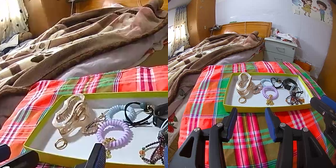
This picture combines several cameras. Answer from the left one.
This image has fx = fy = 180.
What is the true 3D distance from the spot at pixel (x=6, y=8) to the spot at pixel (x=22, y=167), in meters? 2.745 m
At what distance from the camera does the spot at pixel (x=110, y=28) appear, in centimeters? 113.8 cm
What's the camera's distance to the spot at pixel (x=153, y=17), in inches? 34.9 in
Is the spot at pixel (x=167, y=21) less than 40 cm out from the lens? no
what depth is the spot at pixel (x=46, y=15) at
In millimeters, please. 2002 mm
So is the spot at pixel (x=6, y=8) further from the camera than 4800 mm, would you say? no
